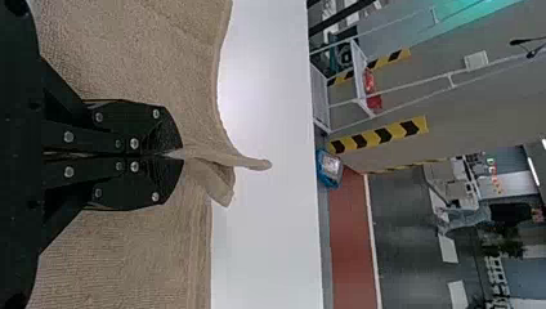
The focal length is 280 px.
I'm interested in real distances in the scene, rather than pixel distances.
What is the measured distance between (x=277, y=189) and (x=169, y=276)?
0.196m

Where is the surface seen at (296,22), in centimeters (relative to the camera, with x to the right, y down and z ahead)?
(4.1, -27.3, 58.2)

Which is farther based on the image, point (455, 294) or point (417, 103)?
point (455, 294)

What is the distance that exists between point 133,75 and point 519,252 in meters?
14.257

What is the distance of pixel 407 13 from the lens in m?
2.193

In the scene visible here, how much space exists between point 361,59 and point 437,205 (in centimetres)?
547.1

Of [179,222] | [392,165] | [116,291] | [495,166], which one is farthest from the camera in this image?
[495,166]

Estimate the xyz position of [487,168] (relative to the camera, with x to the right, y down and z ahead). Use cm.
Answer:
(736.6, 51.5, 970.6)

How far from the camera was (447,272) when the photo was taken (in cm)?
542.7

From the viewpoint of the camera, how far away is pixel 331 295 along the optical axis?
2.058 metres

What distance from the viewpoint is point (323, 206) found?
7.270 ft

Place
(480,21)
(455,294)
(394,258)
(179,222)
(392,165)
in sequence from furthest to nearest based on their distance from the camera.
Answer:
(455,294) → (394,258) → (392,165) → (480,21) → (179,222)

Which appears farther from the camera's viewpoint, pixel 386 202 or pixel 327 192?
pixel 386 202

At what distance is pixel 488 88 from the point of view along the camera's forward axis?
1738 mm

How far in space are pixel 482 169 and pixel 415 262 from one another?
801.1 cm

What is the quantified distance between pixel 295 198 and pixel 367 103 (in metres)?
1.794

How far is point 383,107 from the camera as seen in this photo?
84.59 inches

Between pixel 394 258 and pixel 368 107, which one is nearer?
pixel 368 107

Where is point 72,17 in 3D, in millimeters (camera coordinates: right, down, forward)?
(-165, -110, 224)

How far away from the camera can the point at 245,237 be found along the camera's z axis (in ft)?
1.089

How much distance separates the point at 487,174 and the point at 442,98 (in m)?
10.122

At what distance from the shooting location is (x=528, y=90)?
160.6cm

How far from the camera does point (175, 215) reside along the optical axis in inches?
10.09
